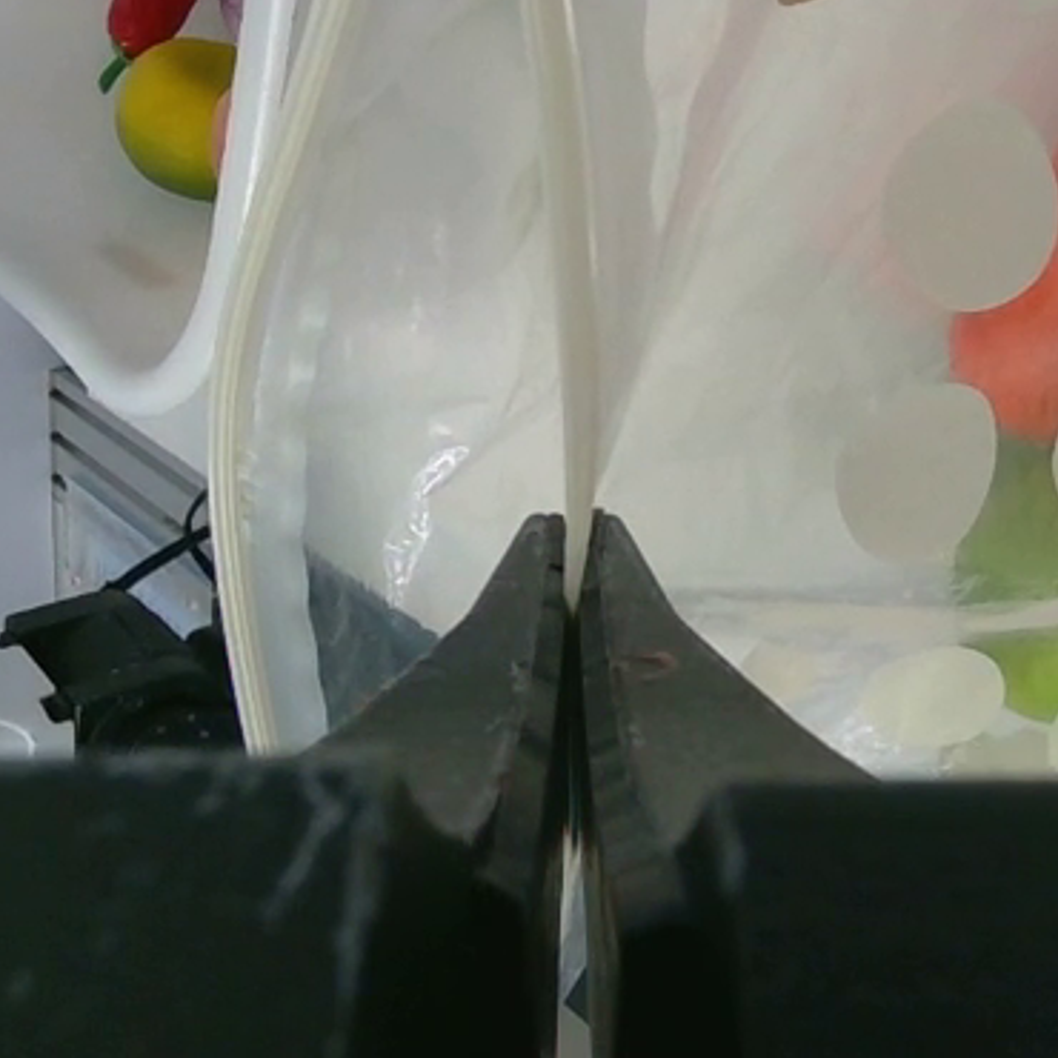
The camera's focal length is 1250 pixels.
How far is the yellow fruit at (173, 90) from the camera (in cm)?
52.9
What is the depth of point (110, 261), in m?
0.50
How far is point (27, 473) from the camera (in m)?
0.78
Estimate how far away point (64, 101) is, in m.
0.54
